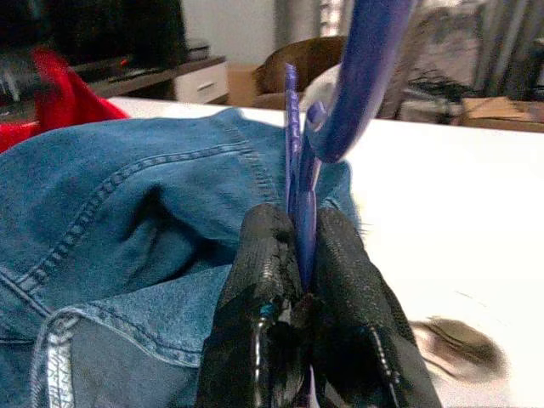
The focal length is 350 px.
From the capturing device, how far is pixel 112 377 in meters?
0.15

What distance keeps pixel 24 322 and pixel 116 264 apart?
2.27 inches

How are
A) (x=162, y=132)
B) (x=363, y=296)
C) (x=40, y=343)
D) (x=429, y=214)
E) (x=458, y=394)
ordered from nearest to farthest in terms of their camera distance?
(x=363, y=296)
(x=40, y=343)
(x=458, y=394)
(x=162, y=132)
(x=429, y=214)

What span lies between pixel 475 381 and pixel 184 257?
187 millimetres

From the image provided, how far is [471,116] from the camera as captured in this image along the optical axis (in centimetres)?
115.6

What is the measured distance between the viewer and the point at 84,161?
22.0 centimetres

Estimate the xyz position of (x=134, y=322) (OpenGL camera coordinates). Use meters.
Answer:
(-0.059, -0.052, -0.152)

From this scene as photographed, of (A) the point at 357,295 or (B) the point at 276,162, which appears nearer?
(A) the point at 357,295

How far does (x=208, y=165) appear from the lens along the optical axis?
221 millimetres

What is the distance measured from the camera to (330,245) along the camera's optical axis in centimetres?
7.5

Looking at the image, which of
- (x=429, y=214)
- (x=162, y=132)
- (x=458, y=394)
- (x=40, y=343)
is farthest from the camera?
(x=429, y=214)

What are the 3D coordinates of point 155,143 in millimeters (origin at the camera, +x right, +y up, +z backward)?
(-74, 39, -225)

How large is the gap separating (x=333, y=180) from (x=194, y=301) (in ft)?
0.35

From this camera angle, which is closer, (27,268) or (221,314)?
(221,314)

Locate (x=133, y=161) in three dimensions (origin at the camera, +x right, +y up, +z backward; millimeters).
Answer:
(-83, 25, -212)

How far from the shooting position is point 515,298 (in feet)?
0.83

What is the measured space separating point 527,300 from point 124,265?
28.2 cm

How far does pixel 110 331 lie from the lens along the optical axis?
0.15m

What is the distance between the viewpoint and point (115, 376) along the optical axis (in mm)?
151

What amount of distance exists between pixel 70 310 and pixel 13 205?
107 mm

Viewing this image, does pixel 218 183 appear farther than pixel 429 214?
No

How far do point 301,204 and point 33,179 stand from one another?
21.1 cm

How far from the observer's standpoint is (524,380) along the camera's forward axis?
0.20 metres
